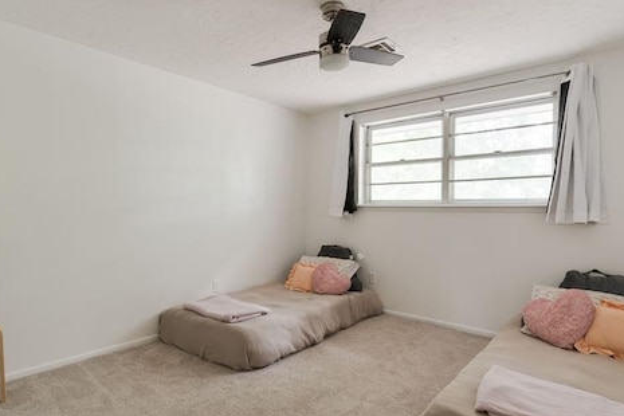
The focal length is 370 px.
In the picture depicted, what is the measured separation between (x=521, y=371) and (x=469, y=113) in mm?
2522

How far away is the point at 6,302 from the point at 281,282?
2.77 metres

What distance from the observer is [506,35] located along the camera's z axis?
276 centimetres

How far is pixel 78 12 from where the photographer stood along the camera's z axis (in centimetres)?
237

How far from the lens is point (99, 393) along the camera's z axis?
7.72ft

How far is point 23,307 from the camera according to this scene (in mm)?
2544

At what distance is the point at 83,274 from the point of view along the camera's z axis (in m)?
2.86

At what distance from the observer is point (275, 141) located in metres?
4.58

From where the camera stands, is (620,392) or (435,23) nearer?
(620,392)

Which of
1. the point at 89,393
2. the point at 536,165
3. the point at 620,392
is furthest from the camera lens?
the point at 536,165

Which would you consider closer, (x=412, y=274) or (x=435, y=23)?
(x=435, y=23)

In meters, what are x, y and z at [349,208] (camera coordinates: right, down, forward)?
(0.44, 0.01, 4.48)

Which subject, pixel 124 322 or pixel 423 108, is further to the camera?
pixel 423 108

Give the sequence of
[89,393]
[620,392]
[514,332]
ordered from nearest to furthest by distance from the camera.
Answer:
[620,392] < [89,393] < [514,332]

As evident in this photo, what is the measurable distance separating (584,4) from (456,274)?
2.39 meters

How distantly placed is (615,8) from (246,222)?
3502 millimetres

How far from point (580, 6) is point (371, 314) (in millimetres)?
3132

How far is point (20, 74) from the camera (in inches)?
99.5

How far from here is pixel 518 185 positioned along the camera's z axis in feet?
11.7

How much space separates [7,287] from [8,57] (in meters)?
1.59

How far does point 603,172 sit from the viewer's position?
3.09 metres

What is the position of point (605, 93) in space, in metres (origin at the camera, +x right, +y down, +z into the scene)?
(2.35, -0.92, 3.10)

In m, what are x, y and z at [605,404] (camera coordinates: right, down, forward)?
(1.34, 0.90, 1.76)
